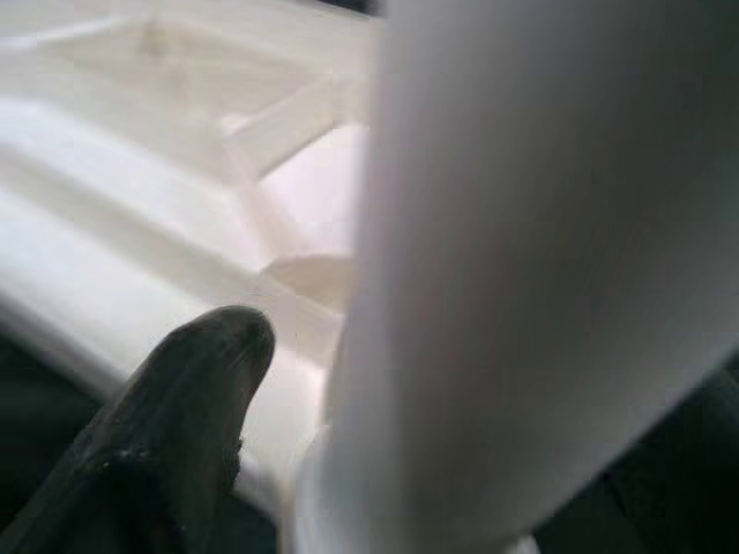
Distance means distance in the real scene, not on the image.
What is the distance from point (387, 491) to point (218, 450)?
2.4 centimetres

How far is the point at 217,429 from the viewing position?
2.57 inches

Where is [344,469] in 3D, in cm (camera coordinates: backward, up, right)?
(-7.0, -3.0, -0.3)

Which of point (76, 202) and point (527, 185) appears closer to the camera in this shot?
point (527, 185)

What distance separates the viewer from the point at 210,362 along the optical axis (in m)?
0.07

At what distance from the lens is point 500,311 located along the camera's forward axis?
51 mm

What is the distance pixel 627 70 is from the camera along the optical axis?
3.8 cm

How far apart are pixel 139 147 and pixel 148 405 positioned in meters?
0.19

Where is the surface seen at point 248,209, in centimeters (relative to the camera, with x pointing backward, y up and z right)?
(-19.7, 2.5, -5.0)

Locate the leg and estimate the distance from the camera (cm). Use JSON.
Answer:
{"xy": [532, 266], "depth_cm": 4.8}

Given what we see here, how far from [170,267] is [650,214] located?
0.16m

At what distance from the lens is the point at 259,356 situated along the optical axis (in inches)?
3.22

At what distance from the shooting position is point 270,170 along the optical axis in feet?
0.72

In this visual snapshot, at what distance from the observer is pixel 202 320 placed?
0.264ft

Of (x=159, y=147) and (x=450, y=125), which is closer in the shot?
(x=450, y=125)

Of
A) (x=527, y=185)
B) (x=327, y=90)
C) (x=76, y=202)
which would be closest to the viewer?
(x=527, y=185)

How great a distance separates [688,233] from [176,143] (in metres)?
0.23

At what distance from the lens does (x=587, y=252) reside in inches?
1.82
